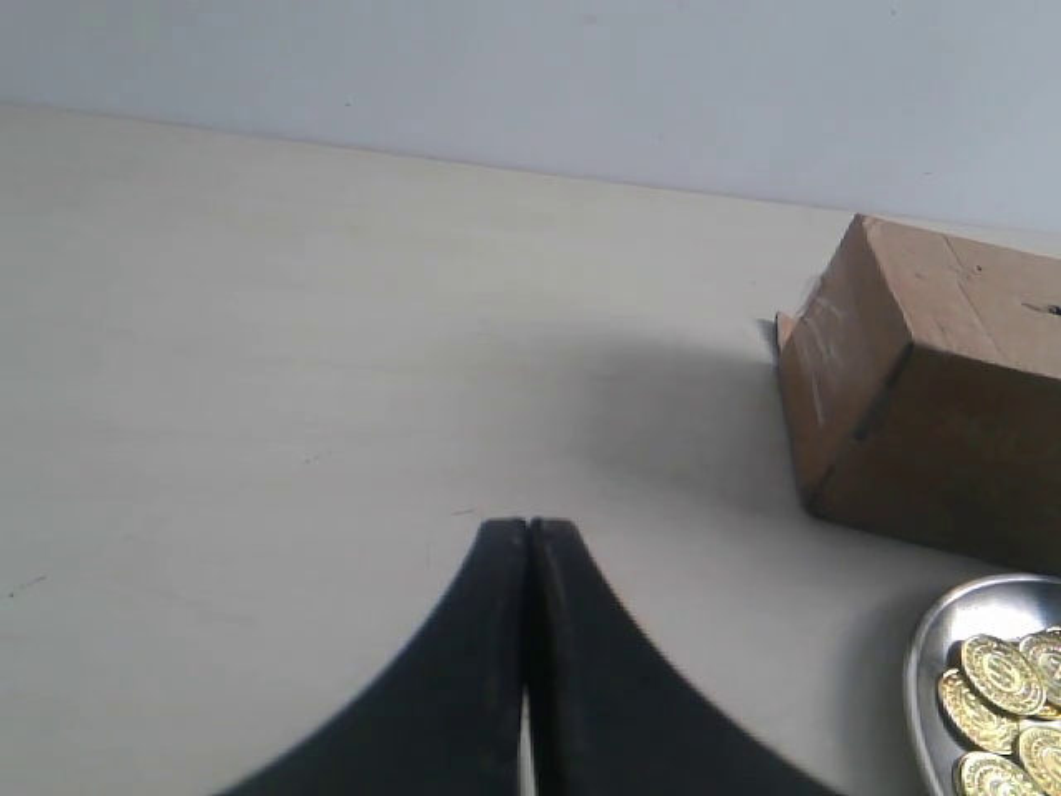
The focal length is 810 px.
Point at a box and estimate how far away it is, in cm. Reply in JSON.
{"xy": [922, 347], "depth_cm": 33.6}
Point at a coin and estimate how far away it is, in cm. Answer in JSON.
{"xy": [1000, 672], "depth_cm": 32.7}
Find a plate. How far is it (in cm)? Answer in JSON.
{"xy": [1007, 606], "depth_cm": 35.6}
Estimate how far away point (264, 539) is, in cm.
33.3
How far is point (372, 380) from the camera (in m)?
0.43
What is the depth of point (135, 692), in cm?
27.4
